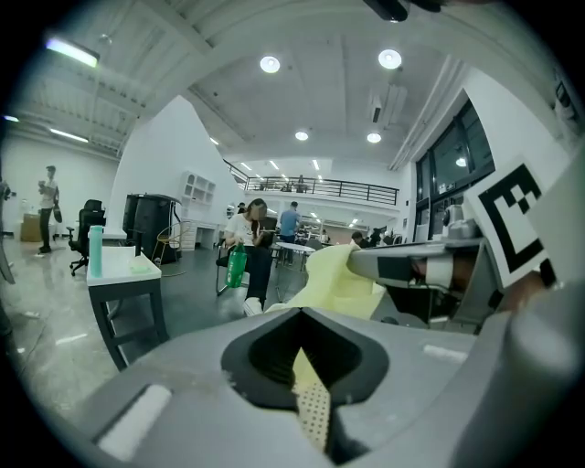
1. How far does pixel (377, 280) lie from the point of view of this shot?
Roughly 119 millimetres.
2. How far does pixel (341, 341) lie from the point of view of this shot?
Roughly 66 millimetres.
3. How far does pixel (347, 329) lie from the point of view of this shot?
Roughly 70 millimetres.
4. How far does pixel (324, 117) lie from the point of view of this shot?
Roughly 3847 millimetres.
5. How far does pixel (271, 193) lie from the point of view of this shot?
Roughly 6264 millimetres.
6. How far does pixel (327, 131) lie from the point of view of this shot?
Roughly 4459 millimetres.
